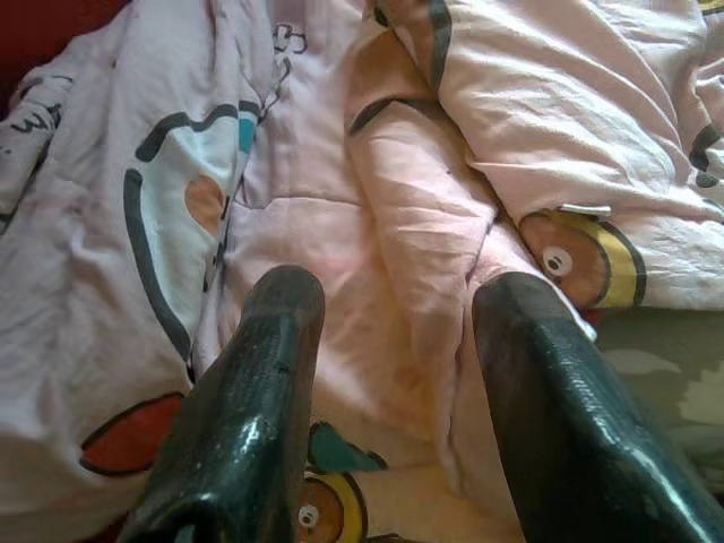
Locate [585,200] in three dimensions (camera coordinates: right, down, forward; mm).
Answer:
(101, -32, 205)

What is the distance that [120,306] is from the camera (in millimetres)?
241

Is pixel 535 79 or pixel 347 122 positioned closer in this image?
pixel 535 79

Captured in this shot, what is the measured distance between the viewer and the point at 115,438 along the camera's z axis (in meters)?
0.246

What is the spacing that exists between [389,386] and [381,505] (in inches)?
3.37

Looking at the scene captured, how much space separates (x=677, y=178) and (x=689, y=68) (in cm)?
7.0

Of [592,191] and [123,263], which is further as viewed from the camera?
[123,263]

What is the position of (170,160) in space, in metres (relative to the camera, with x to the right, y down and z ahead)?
(-0.115, -0.066, 0.270)

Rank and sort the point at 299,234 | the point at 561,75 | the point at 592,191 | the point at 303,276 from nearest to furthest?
1. the point at 303,276
2. the point at 592,191
3. the point at 561,75
4. the point at 299,234

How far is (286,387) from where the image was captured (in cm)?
6.2

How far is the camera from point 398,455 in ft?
0.823

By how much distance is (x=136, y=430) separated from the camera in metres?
0.251

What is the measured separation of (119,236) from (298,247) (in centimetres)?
9.7

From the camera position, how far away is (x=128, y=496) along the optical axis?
0.899ft

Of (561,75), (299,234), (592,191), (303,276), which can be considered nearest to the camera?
(303,276)

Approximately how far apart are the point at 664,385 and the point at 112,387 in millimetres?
293

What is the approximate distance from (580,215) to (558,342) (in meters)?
0.161

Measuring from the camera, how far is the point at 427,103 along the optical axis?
259mm

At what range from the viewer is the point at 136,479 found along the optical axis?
26.9cm

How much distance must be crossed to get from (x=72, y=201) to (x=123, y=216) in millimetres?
31

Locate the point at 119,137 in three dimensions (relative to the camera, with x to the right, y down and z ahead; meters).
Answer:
(-0.143, -0.078, 0.266)

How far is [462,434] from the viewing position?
201 millimetres

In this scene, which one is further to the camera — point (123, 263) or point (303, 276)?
point (123, 263)
